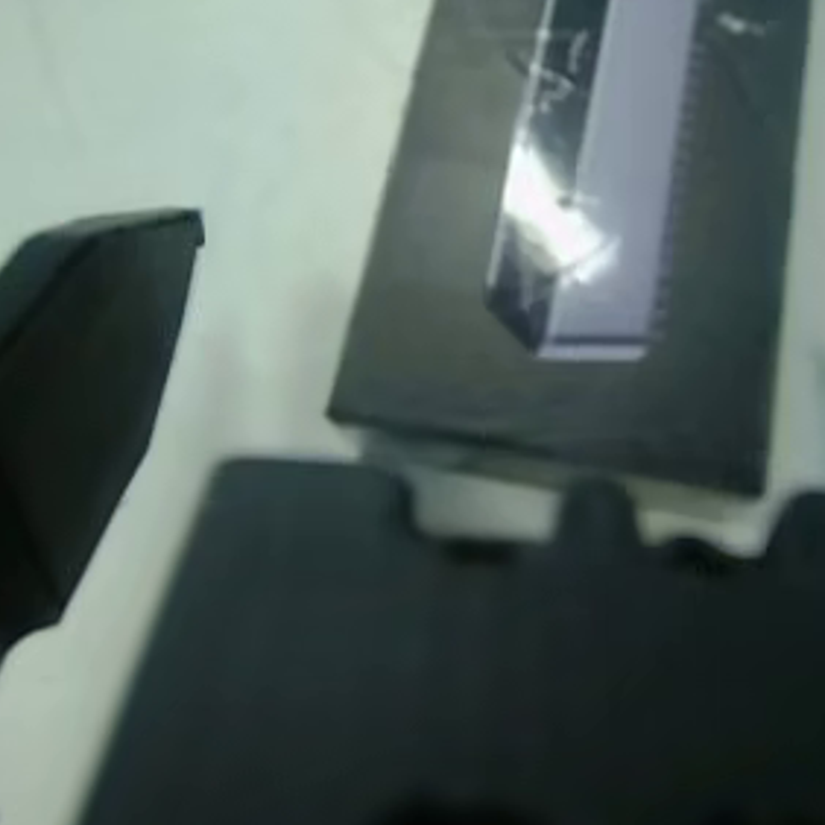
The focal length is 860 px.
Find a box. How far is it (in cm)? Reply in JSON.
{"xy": [569, 296], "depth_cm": 10.8}
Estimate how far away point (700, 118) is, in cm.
11.6
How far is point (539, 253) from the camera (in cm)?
11.0
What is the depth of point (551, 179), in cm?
11.3
